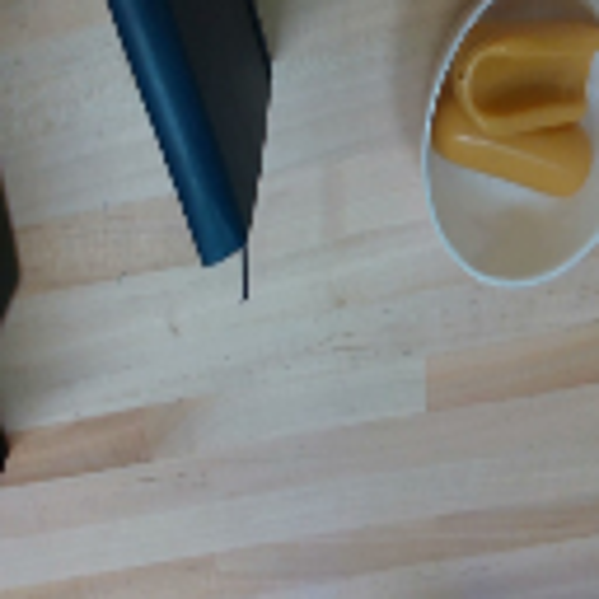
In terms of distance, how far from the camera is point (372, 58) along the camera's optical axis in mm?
318

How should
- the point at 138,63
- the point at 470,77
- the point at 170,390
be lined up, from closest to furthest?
the point at 138,63, the point at 470,77, the point at 170,390

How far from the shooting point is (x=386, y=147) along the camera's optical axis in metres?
0.335

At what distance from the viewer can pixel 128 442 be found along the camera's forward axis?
1.316 feet

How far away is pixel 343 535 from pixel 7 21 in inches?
13.08

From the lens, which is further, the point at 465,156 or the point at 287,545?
the point at 287,545

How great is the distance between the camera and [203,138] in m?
0.169

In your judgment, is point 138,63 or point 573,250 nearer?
point 138,63

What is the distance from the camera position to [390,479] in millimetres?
424

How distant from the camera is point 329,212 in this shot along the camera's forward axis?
1.135 ft

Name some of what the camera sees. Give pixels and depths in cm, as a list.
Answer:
- bowl [521, 128]: 29.2 cm

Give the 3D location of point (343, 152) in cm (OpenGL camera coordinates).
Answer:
(2.5, 6.3, -33.3)

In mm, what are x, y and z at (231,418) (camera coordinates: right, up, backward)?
(-47, -62, -396)

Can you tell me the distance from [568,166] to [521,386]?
0.432ft

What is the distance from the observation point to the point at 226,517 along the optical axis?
1.400ft

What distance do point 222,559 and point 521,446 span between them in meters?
0.229

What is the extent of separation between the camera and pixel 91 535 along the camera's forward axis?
43.1 cm

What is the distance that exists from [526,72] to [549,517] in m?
0.268
